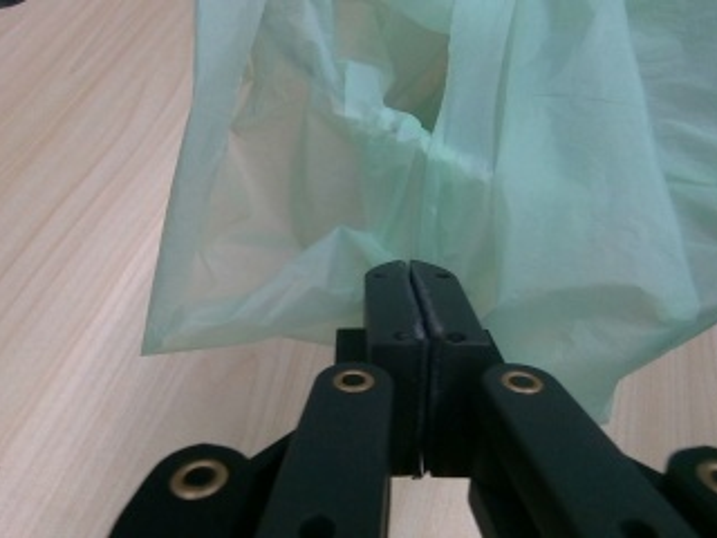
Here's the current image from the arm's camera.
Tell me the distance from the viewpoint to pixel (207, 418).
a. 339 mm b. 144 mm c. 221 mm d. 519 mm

c

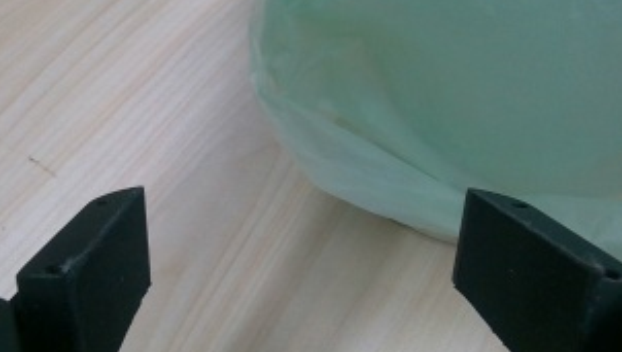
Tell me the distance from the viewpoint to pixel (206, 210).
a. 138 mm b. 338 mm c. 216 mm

c

